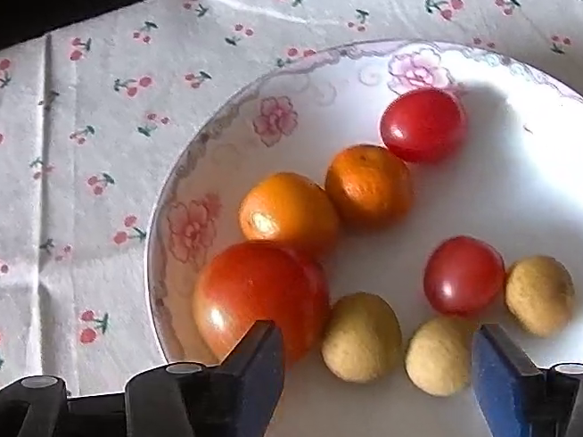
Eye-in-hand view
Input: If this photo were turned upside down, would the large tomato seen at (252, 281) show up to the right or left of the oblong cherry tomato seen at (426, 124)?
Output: Right.
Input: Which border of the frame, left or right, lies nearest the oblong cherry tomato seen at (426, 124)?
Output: Right.
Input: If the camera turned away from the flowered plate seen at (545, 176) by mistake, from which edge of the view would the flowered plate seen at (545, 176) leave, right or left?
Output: Right.
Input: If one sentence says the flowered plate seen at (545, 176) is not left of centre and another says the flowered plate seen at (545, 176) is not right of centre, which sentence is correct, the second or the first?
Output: The first.
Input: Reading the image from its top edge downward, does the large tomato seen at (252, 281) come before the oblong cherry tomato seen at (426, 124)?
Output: No.
